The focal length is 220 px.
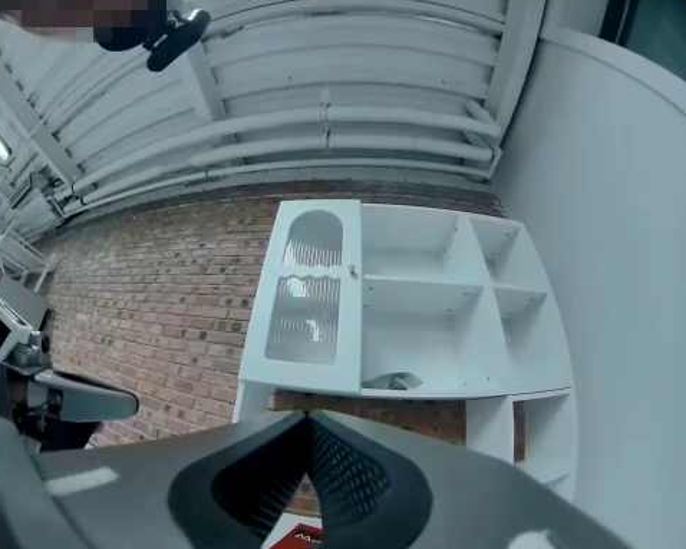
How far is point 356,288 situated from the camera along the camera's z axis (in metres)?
0.588

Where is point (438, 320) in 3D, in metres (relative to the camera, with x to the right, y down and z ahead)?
(0.371, 0.169, 0.805)

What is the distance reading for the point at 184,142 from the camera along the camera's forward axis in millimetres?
1052

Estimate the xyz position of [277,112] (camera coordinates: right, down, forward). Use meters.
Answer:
(-0.318, -0.887, 1.019)

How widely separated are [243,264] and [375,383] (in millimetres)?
833

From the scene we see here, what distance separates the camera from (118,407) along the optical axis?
0.340 ft

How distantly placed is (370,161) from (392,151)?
16.0 centimetres

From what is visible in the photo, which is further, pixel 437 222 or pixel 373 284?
pixel 437 222

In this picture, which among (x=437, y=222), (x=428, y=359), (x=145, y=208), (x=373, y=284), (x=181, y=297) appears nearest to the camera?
(x=373, y=284)

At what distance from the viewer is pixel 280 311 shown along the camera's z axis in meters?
0.555

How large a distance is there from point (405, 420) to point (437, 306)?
0.425 m

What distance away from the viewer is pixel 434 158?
1.313 m

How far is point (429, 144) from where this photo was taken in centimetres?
112.3

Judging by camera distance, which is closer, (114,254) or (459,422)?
(459,422)

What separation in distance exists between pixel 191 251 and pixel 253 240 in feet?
1.274

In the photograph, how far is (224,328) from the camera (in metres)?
0.831

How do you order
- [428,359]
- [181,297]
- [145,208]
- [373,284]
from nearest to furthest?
[373,284] < [428,359] < [181,297] < [145,208]

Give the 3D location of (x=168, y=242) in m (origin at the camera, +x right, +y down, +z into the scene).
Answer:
(-1.091, -0.237, 1.122)

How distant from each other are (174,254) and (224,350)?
0.740m

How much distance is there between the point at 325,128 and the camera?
1.141m

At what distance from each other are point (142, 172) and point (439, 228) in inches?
77.68

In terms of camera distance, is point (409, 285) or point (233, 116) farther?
point (233, 116)

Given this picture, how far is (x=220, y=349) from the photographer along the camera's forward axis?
30.76 inches
